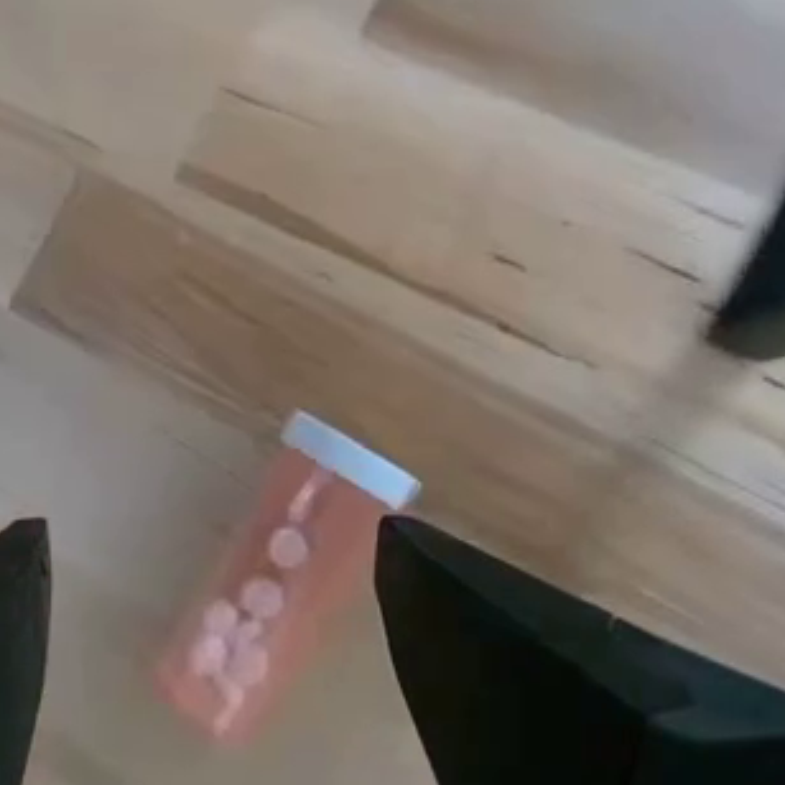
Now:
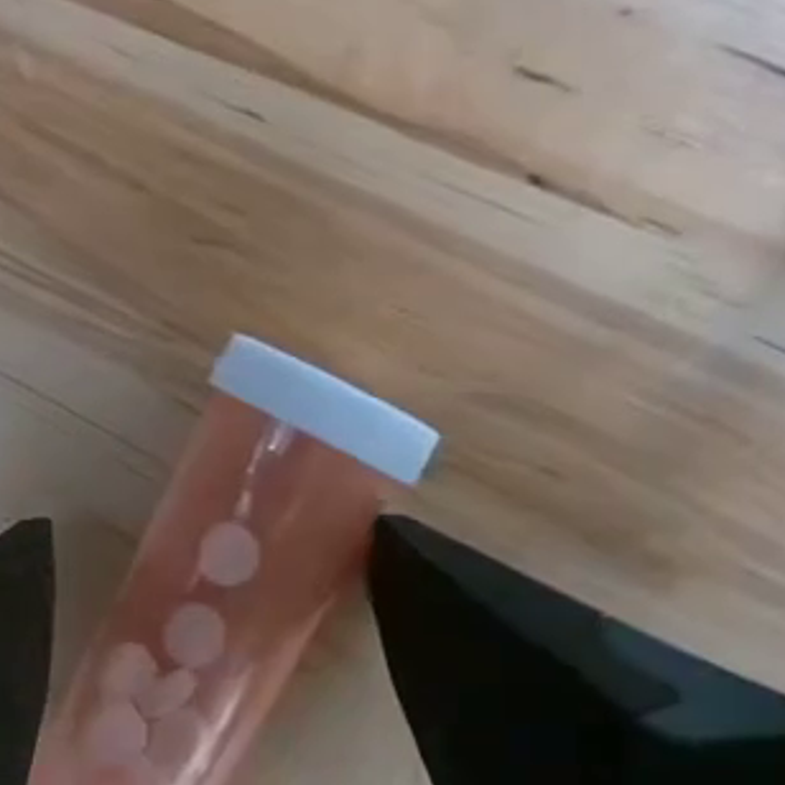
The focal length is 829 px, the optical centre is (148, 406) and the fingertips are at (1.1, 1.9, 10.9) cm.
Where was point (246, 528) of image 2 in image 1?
[299, 532]
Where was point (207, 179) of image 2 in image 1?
[294, 315]
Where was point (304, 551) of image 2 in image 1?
[337, 549]
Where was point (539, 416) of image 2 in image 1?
[501, 479]
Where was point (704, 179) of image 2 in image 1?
[614, 334]
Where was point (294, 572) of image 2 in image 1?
[330, 561]
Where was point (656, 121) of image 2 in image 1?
[583, 294]
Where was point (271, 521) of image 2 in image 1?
[316, 529]
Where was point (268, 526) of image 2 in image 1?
[314, 532]
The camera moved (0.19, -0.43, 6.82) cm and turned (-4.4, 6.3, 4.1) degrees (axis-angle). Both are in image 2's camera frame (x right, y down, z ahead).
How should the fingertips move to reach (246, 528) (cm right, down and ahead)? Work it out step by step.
Match in image 1: (299, 532)
Lens distortion: small
Without the rotation = (299, 532) rotated by (4.4, -6.3, -4.1) degrees = (212, 459)
Parallax in y = 459 − 528 = -69 px
Pixels from centre = 459 − 406 = 53 px
Depth = (focal length × move down − pixels from centre × move ahead) ÷ parallax = (829 × (-0.43) − 53 × 6.82) ÷ (-69) = (-356.47 − 361.46) ÷ (-69) = -717.93 ÷ (-69) = 10.4 cm
Right of the camera = (x − centre x) × depth ÷ focal length = (246 − 148) × 10.4 ÷ 829 = 1.2 cm
Down from the camera = (y − centre y) × depth ÷ focal length = (528 − 406) × 10.4 ÷ 829 = 1.5 cm
Offset = (right, down, depth) − fingertips = (1.2, 1.5, 10.4) − (1.1, 1.9, 10.9) = (0.1, -0.4, -0.5) cm
Is that point where the fingertips would close? yes
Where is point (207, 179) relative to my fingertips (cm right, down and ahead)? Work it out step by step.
Match in image 1: (294, 315)
Lens distortion: small
Without the rotation = (294, 315) rotated by (4.4, -6.3, -4.1) degrees = (194, 244)
Parallax in y = 244 − 179 = 65 px
Pixels from centre = 244 − 406 = -162 px
Depth = (focal length × move down − pixels from centre × move ahead) ÷ parallax = (829 × (-0.43) − (-162) × 6.82) ÷ 65 = (-356.47 − (-1104.84)) ÷ 65 = 748.37 ÷ 65 = 11.5 cm
Right of the camera = (x − centre x) × depth ÷ focal length = (207 − 148) × 11.5 ÷ 829 = 0.8 cm
Down from the camera = (y − centre y) × depth ÷ focal length = (179 − 406) × 11.5 ÷ 829 = -3.1 cm
Offset = (right, down, depth) − fingertips = (0.8, -3.1, 11.5) − (1.1, 1.9, 10.9) = (-0.3, -5.0, 0.6) cm
Is that point where the fingertips would close? no
